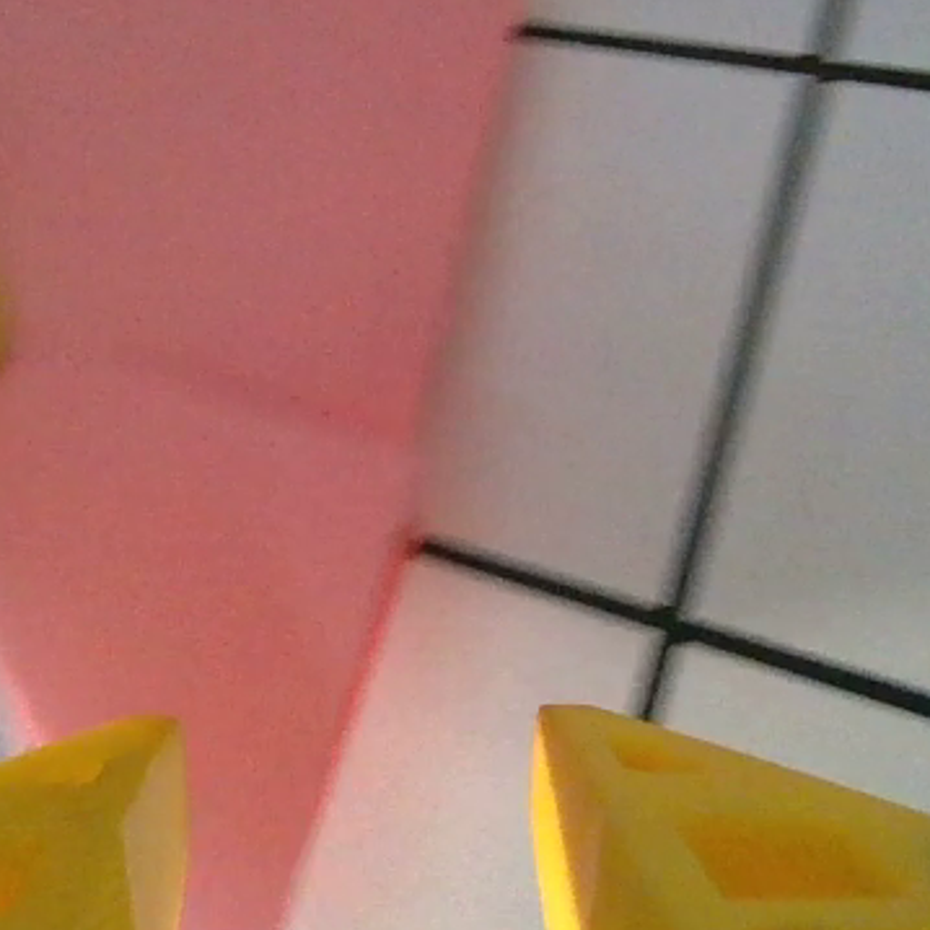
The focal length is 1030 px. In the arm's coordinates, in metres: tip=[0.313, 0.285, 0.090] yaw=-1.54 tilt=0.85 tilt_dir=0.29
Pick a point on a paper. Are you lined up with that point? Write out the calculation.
Paper: pixel (203, 249)
Spot straight below the gripper: (491, 760)
Gap right in the image ≈ -0.037 m
Gap up in the image ≈ 0.080 m
Image right, in the arm's axes = (cos(yaw), sin(yaw)) = (cos(-1.54), sin(-1.54)) = (0.031, -1.000)
Image up, in the arm's axes = (-sin(yaw), cos(yaw)) = (1.000, 0.031)
Move = gap right × image right + gap up × image up = -0.037 × (0.031, -1.000) + 0.080 × (1.000, 0.031) = (0.079, 0.039) m
Goal = tip + move = (0.313, 0.285) + (0.079, 0.039) = (0.392, 0.324) m
Distance to move = √(0.079² + 0.039²) = 0.088 m
Lined up (within 0.02 m)? 0.088 ≥ 0.02, so no
